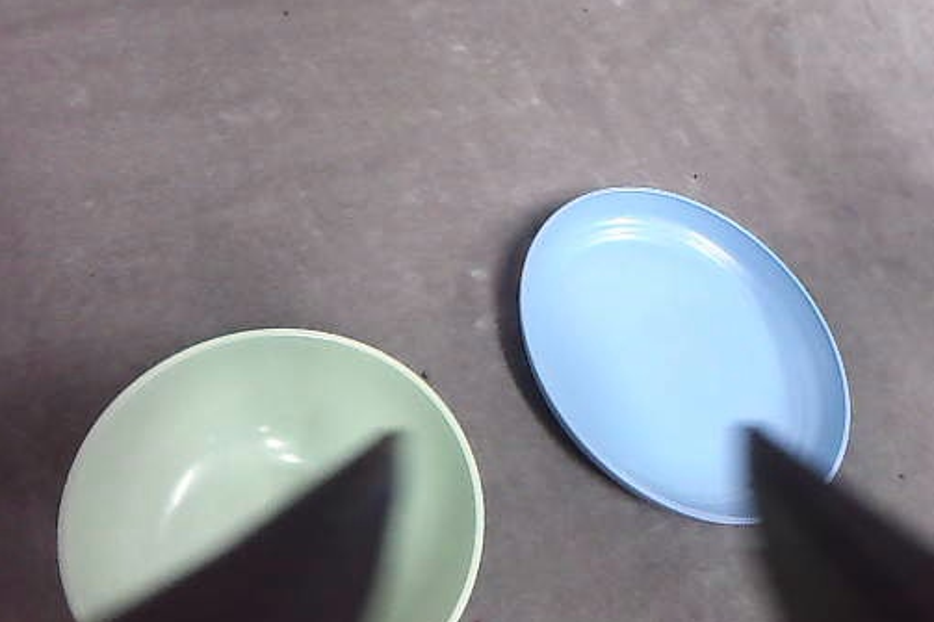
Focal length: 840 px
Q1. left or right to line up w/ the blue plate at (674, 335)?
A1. Right.

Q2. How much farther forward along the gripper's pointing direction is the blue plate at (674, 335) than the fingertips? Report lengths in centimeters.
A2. 31.8cm.

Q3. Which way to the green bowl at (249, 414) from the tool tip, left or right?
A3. Left.

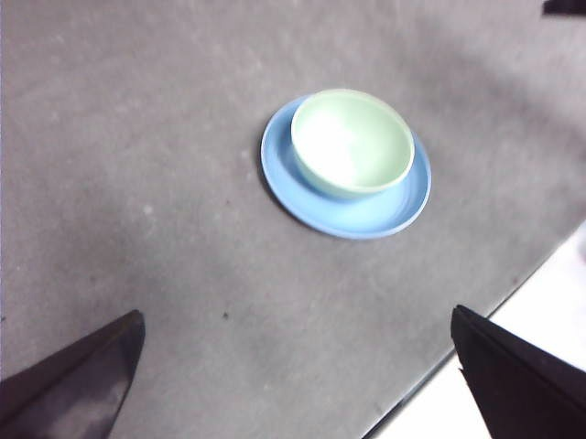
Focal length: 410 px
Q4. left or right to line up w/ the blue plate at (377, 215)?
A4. Right.

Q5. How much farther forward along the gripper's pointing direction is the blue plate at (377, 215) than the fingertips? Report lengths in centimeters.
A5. 33.4cm.

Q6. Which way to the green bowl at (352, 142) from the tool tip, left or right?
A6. Right.

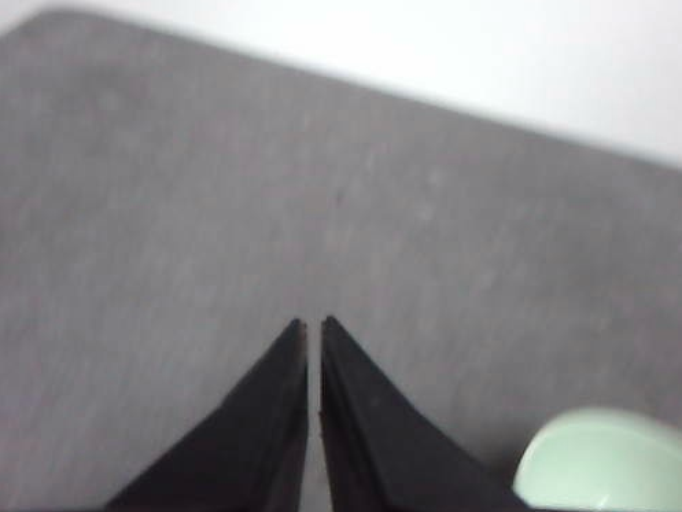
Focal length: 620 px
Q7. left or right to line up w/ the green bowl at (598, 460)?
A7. Right.

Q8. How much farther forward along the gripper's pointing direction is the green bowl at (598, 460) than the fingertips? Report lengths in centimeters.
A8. 12.8cm.

